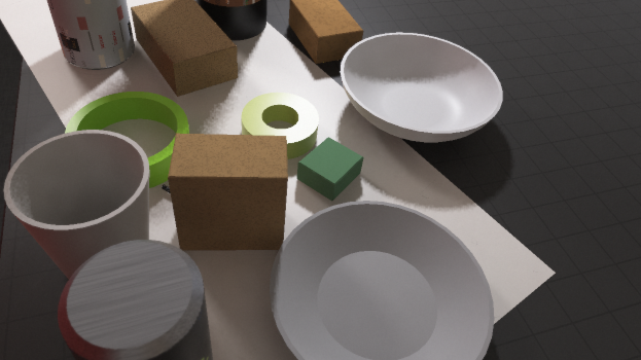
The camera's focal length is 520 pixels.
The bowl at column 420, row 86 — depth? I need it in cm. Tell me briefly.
51.8 cm.
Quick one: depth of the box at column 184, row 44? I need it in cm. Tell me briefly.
47.2 cm or so.
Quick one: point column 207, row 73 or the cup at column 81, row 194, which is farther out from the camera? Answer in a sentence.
Point column 207, row 73 is further away.
